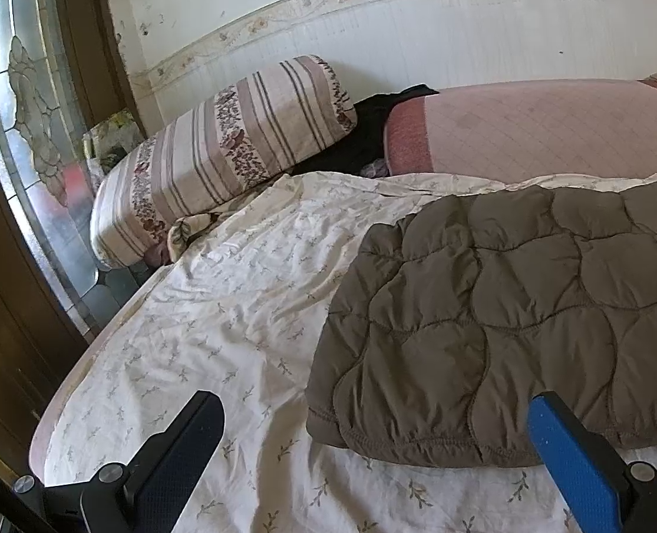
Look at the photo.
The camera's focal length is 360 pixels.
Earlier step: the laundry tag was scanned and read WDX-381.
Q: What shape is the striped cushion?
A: Long and rounded, like a bolster
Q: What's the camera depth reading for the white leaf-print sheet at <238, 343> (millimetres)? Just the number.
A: 453
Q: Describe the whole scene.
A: A brown quilted item lies on a pale sheet with a small leafy print. Behind it are a striped cushion, a black cloth and a pink cushion against a pale wall, with a patterned glass panel in dark wood at the left. Two gripper fingers show at the bottom.
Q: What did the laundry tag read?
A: The laundry tag read WDX-381.
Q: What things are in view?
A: Striped cushion, pink cushion, black cloth, brown quilted item, printed sheet, patterned glass, gripper fingers
